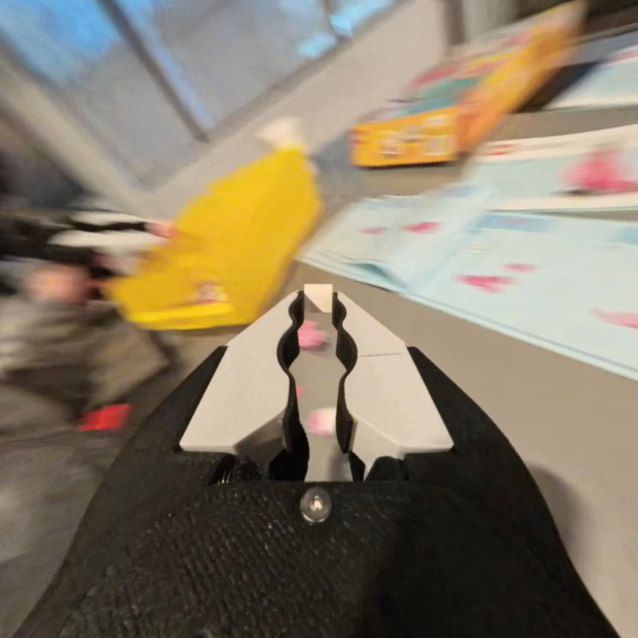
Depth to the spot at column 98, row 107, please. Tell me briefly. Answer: 2.1 meters from the camera.
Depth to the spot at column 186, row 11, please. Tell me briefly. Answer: 2.0 meters from the camera.
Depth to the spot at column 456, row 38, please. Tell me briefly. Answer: 2.4 meters from the camera.
